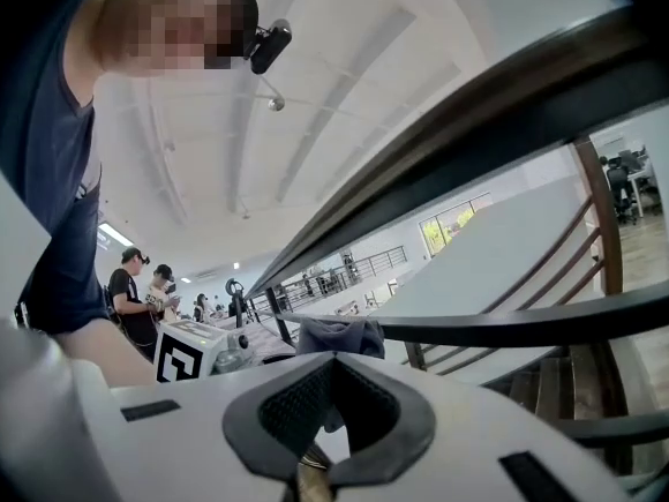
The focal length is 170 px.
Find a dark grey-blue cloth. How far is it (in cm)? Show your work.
Pixel: (362, 338)
Opposite edges: (298, 335), (381, 340)
Size in the image = sqrt((381 - 298)^2 + (340 - 335)^2) = 83 px
True size ≈ 8.9 cm
Distance = focal length * true size / size in the image = 170 * 8.9 / 83 = 18.2 cm
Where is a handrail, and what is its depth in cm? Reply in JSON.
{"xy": [455, 144], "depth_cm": 11.6}
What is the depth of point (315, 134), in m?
3.114
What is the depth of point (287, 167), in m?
4.040
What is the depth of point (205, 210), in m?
4.132
